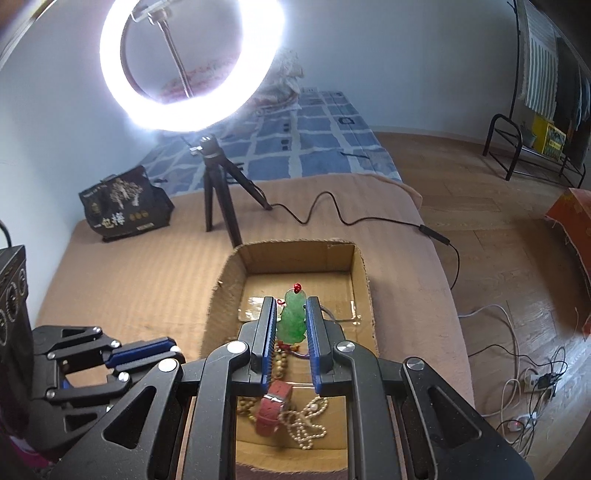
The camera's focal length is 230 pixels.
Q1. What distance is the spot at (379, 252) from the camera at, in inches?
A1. 13.7 inches.

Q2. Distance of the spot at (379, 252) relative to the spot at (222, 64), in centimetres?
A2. 98.2 centimetres.

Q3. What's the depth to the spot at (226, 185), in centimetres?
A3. 31.9 centimetres.

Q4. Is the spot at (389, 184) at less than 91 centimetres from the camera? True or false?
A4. True.

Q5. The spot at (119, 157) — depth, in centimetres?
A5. 72.9 centimetres.

